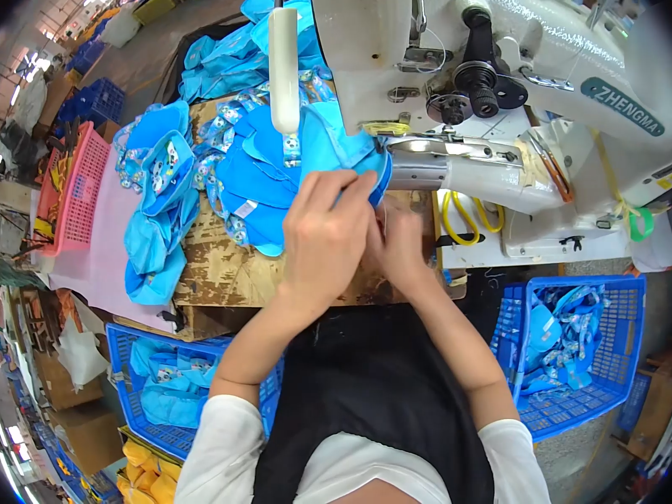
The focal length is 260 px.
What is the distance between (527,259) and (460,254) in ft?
0.46

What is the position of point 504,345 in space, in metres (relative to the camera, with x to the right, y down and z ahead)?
(0.466, 0.259, 0.571)

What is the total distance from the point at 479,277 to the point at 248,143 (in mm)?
604

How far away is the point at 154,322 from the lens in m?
0.54

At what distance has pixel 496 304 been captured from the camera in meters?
0.53

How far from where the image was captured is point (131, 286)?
49.1 cm

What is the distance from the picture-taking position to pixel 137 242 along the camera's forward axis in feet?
1.63

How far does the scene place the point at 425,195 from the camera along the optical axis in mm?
501

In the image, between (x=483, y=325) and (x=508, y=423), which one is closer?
(x=508, y=423)

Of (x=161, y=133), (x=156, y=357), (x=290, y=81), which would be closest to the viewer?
(x=290, y=81)

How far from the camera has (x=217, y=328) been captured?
0.62 metres

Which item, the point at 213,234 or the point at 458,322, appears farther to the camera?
the point at 213,234

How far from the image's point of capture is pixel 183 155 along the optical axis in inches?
17.30

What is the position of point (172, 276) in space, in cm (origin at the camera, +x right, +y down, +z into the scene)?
(-36.9, 5.5, 49.8)

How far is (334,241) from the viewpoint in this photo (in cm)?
20.1

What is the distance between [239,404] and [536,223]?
1.538ft

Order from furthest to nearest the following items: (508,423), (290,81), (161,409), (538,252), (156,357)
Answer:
(156,357)
(161,409)
(538,252)
(508,423)
(290,81)

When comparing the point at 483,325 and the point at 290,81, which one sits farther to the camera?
the point at 483,325

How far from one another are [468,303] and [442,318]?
0.909 feet

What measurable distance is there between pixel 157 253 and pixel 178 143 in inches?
9.69

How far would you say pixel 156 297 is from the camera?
0.48m

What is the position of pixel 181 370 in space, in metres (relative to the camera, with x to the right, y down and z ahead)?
(-0.597, 0.459, 0.792)

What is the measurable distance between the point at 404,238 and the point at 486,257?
223mm
